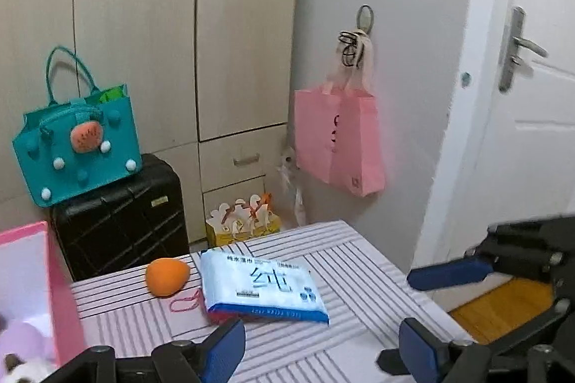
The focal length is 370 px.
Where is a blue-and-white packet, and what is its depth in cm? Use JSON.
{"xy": [235, 282], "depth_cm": 33.7}
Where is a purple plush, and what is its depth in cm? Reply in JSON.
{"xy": [22, 340], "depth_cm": 24.8}
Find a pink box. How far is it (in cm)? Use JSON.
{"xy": [14, 271], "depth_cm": 27.5}
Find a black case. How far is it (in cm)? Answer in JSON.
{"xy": [125, 224], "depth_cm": 83.2}
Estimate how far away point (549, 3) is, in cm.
69.4
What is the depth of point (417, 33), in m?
0.74
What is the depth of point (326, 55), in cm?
103.3
